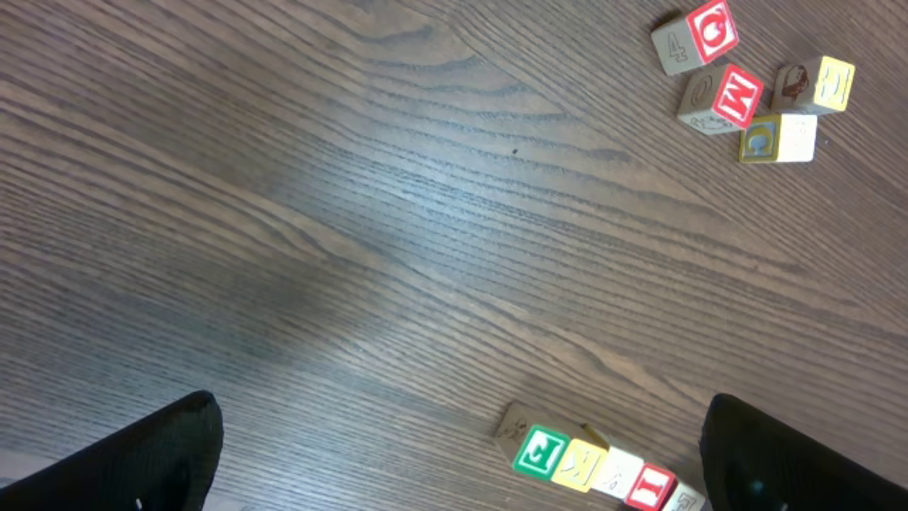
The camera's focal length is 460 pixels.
Question: Which is farther from the fingertips of the gripper in this image, the whitish block at (815,83) or the yellow block at (585,456)?
Answer: The whitish block.

Question: Which is farther from the robot gripper's fingertips: the pale block at (781,135), or the green block at (544,447)?
Answer: The pale block.

